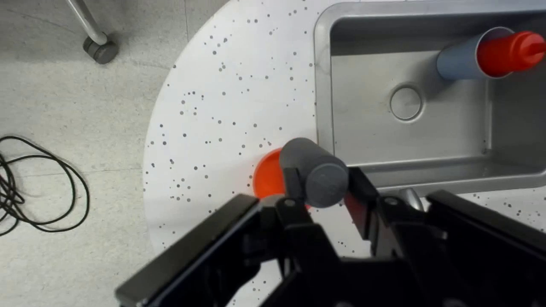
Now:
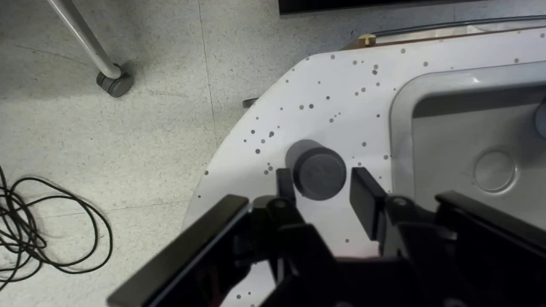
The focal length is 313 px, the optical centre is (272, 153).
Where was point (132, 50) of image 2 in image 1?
[119, 22]
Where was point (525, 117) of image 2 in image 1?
[430, 61]
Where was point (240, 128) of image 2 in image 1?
[202, 34]
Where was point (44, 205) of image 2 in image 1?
[24, 164]
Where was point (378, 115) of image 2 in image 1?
[305, 33]
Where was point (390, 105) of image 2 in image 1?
[314, 25]
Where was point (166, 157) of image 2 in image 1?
[146, 124]
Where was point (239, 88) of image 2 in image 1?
hidden
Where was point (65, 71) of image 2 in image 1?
[53, 37]
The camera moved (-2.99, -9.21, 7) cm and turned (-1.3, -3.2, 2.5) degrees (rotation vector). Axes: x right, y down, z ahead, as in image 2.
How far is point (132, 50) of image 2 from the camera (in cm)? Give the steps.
In image 1: (119, 22)
Lens distortion: small
Without the rotation = (119, 22) rotated by (1.3, 3.2, -2.5) degrees = (133, 23)
Shift in y = 23 - 50 = -27 px
Pixels from centre = 23 - 153 = -130 px
Depth = (focal length · move down - pixels from centre · move ahead) / shift = (313 · (-9.21) - (-130) · 7) / (-27) = (-2882.73 - (-910)) / (-27) = -1972.73 / (-27) = 73.1 cm
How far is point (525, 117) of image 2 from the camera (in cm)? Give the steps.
In image 1: (430, 61)
Lens distortion: small
Without the rotation = (430, 61) rotated by (1.3, 3.2, -2.5) degrees = (449, 43)
Shift in x = 449 - 525 = -76 px
Pixels from centre = 449 - 272 = 177 px
Depth = (focal length · move right - pixels from centre · move ahead) / shift = (313 · (-2.99) - 177 · 7) / (-76) = (-935.87 - 1239) / (-76) = -2174.87 / (-76) = 28.6 cm
